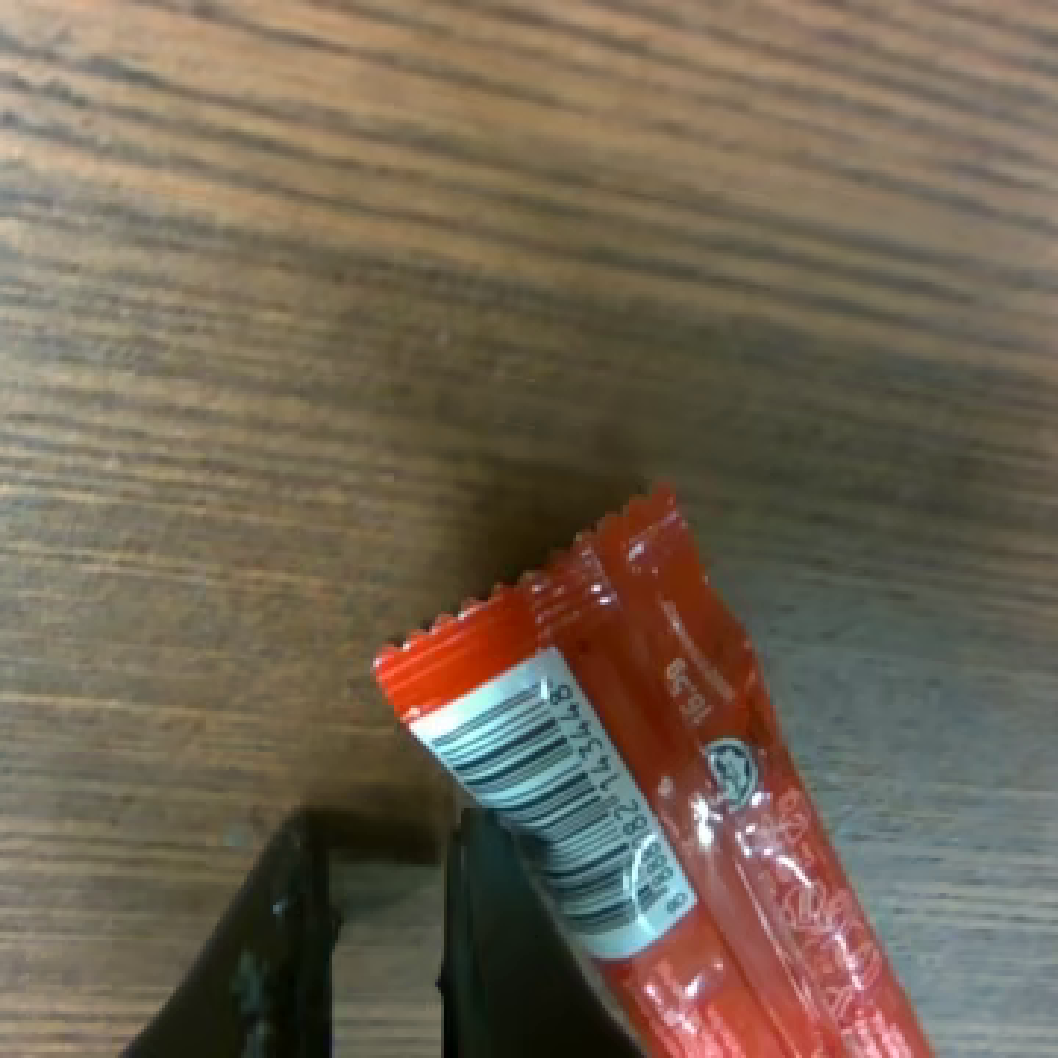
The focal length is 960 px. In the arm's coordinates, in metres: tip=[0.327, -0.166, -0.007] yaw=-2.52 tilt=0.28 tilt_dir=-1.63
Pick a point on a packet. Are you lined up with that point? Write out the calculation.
Packet: at (580, 692)
Where the gripper would land: (378, 840)
Gap right in the image ≈ 0.018 m
Gap up in the image ≈ 0.019 m
Image right, in the arm's axes = (cos(yaw), sin(yaw)) = (cos(-2.52), sin(-2.52)) = (-0.813, -0.582)
Image up, in the arm's axes = (-sin(yaw), cos(yaw)) = (0.582, -0.813)
Move = gap right × image right + gap up × image up = 0.018 × (-0.813, -0.582) + 0.019 × (0.582, -0.813) = (-0.004, -0.026) m
Goal = tip + move = (0.327, -0.166) + (-0.004, -0.026) = (0.323, -0.192) m
Length of the move = √((-0.004)² + (-0.026)²) = 0.026 m
Lined up (within 0.02 m)? 0.026 ≥ 0.02, so no
